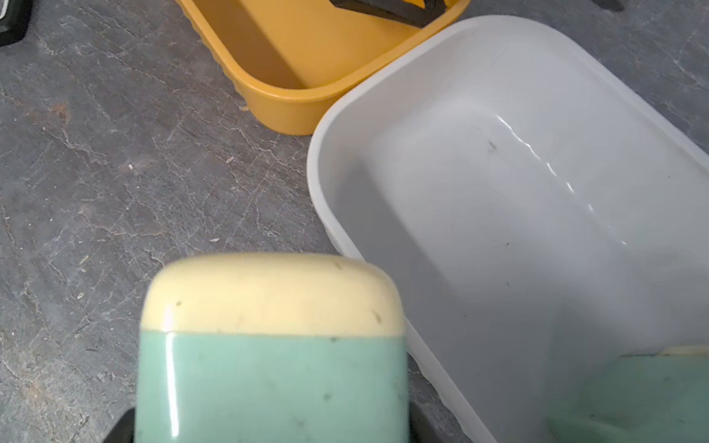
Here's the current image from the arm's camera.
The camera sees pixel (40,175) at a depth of 0.25 m.
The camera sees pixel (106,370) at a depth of 0.22 m.
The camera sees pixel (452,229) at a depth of 0.27 m.
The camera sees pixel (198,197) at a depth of 0.26 m.
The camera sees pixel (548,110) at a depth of 0.28 m.
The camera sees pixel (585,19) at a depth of 0.34 m.
